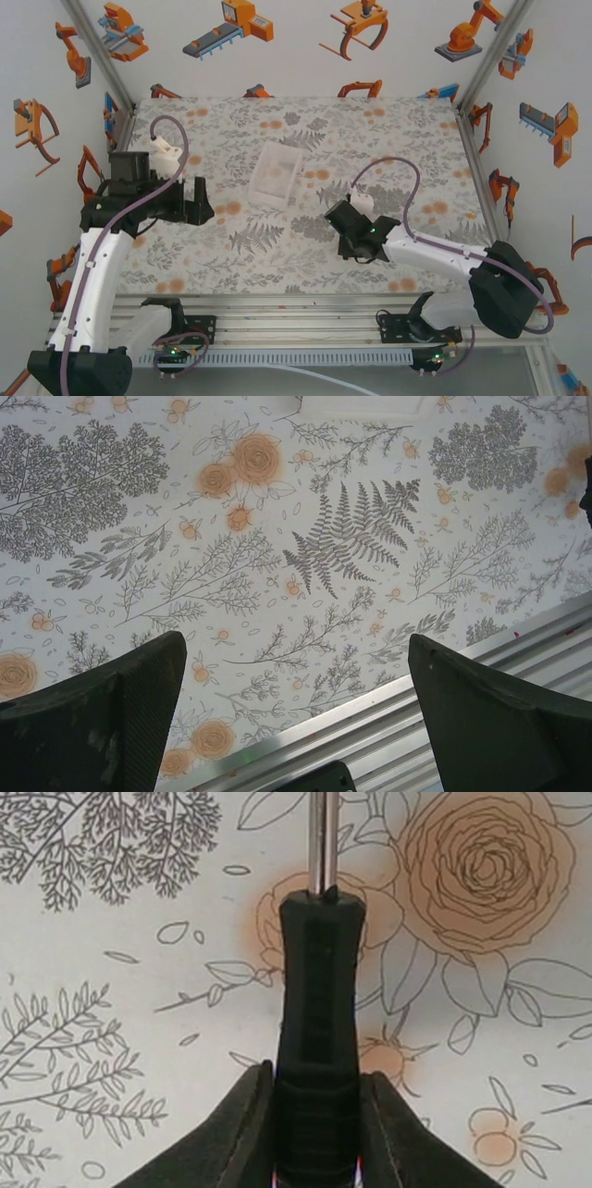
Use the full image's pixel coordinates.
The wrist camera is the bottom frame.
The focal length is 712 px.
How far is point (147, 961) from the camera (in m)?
0.174
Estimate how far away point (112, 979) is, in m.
0.177
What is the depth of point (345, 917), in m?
0.130
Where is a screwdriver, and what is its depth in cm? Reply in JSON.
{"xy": [316, 1053], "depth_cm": 13.7}
